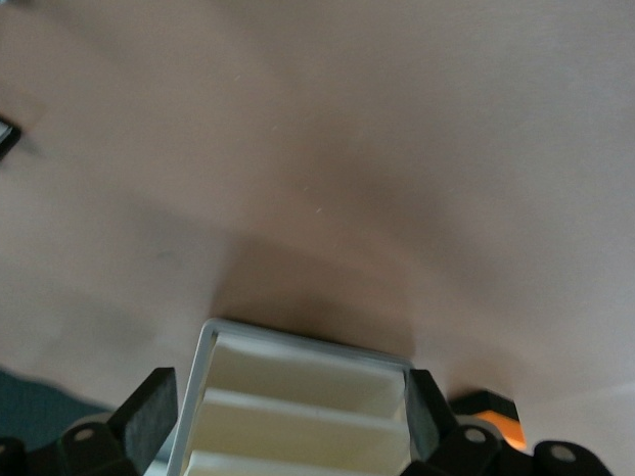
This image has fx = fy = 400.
Prompt: Find how much deeper the spot at <369, 362> is than the spot at <408, 159> in this image. Report lengths in cm.
Response: about 21.7 cm

Prompt: Find how much deeper the spot at <79, 198> is than the spot at <599, 60> in this image. Report lengths in cm.
Response: about 11.3 cm

Prompt: Find how much deeper the spot at <349, 383> is than the spot at <4, 176> in this image. Report lengths in cm.
Response: about 18.3 cm

Prompt: How far is the spot at <129, 313> from where the picture was taken? Report lengths in cm.
Response: about 48.3 cm

Prompt: What distance separates the spot at <79, 198> from the spot at <4, 176>? Report lengths in cm.
Response: about 6.1 cm

